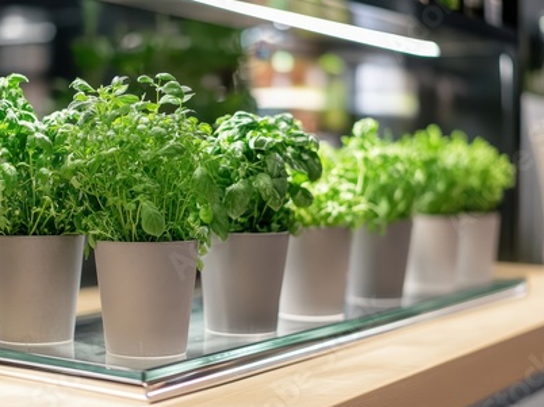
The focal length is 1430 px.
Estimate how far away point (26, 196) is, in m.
1.65
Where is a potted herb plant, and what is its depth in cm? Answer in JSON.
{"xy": [142, 208], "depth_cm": 156.1}
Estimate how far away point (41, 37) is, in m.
2.10
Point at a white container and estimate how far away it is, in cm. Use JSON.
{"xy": [146, 296], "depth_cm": 158.2}
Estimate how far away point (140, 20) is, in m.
2.19
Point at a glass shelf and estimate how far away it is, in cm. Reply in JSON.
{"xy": [206, 348], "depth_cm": 168.0}
